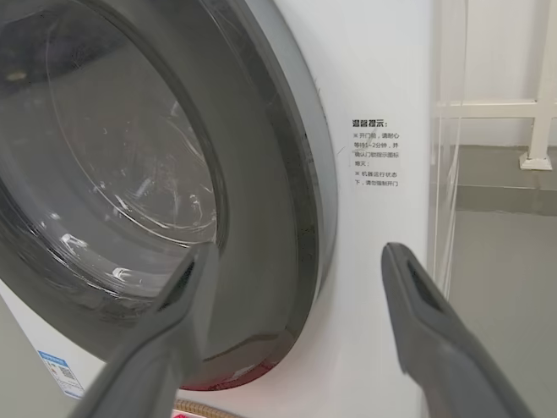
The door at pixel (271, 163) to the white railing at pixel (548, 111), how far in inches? 43 in.
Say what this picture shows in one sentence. A close view of the front of a white washing machine with a round, dark-rimmed door, seen between two grey gripper fingers.
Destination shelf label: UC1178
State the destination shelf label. UC1178
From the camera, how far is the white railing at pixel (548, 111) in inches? 42 in.
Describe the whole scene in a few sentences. A white front-loading washing machine with a round, grey-rimmed glass door fills most of the view, and dark Chinese text is printed on its front panel. Two grey gripper fingers reach in from the bottom edge. On the right, a white railing stands by a pale wall above a grey floor.
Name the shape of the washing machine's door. Round
